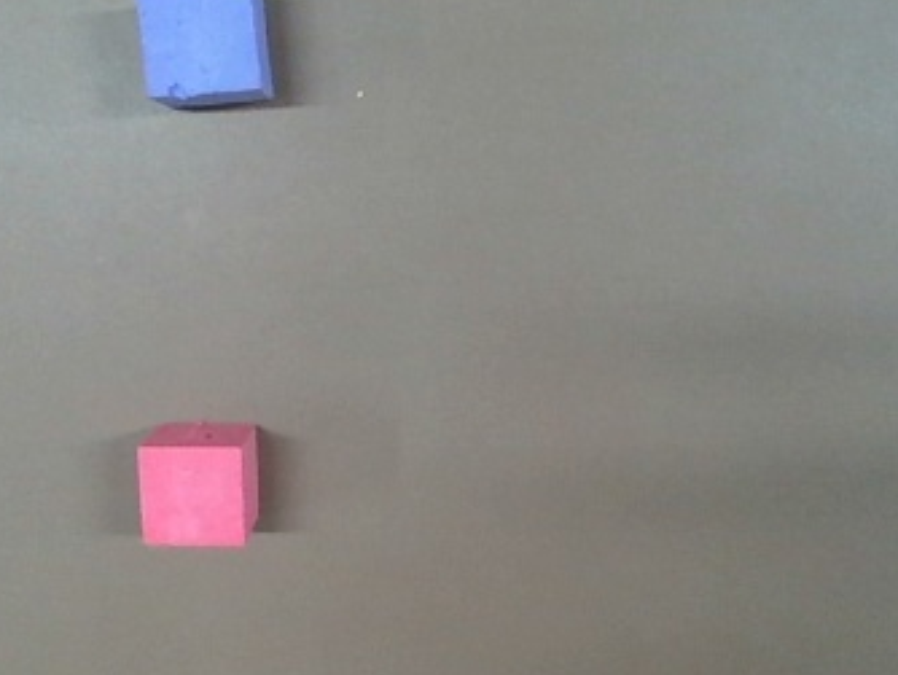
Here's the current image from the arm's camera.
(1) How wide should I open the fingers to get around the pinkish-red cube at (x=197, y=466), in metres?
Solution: 0.066 metres
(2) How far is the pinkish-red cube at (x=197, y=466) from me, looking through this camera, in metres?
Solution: 0.591 metres
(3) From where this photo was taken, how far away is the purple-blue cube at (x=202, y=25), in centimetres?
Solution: 54.6 centimetres
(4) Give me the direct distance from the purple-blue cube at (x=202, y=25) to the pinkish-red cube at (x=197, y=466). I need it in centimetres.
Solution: 23.8 centimetres
